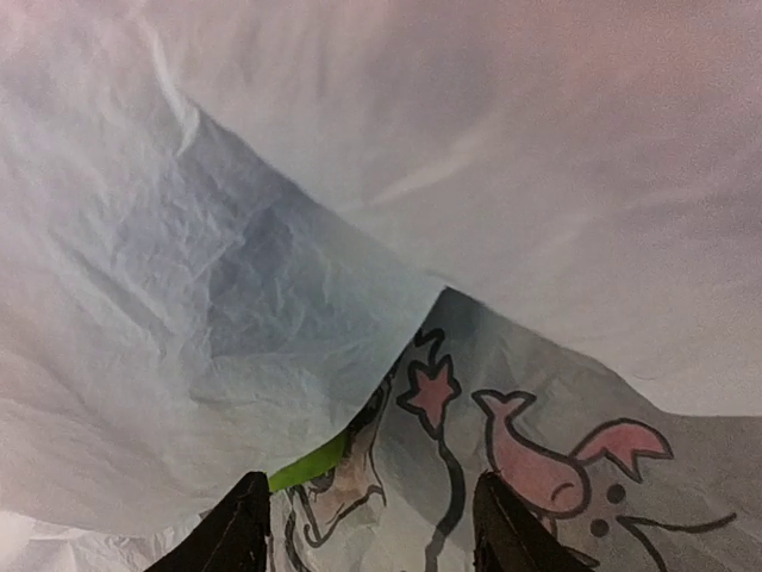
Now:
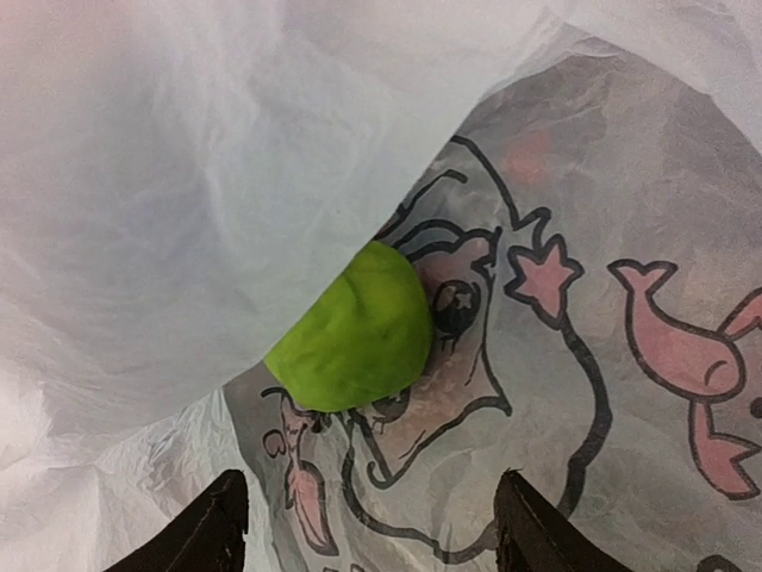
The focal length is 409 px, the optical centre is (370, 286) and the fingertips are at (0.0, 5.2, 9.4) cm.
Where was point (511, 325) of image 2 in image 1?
[396, 432]
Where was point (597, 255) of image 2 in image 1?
[472, 379]
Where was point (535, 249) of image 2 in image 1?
[429, 366]
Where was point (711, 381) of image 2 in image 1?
[557, 500]
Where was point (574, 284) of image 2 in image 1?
[452, 402]
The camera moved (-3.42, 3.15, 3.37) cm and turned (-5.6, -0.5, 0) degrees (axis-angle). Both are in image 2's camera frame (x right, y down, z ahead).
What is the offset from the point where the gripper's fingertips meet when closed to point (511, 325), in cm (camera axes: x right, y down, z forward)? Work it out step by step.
Same point in image 1: (396, 432)
Lens distortion: small
Corrected for the turn = (396, 432) rotated by (5.6, 0.5, 0) degrees = (399, 388)
Disparity in x = 399 − 511 = -112 px
Pixels from centre = 399 − 370 = 29 px
Depth = (focal length × move right − pixels from centre × move ahead) / disparity = (409 × (-3.42) − 29 × 3.37) / (-112) = (-1398.78 − 97.73) / (-112) = -1496.51 / (-112) = 13.4 cm
Right of the camera ≈ 4.8 cm
Down from the camera ≈ 1.3 cm
From the fingertips = (right, down, depth) − fingertips = (4.8, 1.3, 13.4) − (0.0, 5.2, 9.4) = (4.8, -3.9, 4.0) cm
Between the fingers? no
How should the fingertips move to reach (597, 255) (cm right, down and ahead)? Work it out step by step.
Same point in image 1: (472, 379)
Lens distortion: too large to triangulate
Depth by eye ≈ 12.1 cm
Right of the camera ≈ 7.5 cm
Down from the camera ≈ -1.0 cm
From the fingertips = (right, down, depth) − fingertips = (7.5, -1.0, 12.1) − (0.0, 5.2, 9.4) = (7.5, -6.2, 2.7) cm
Between the fingers? no
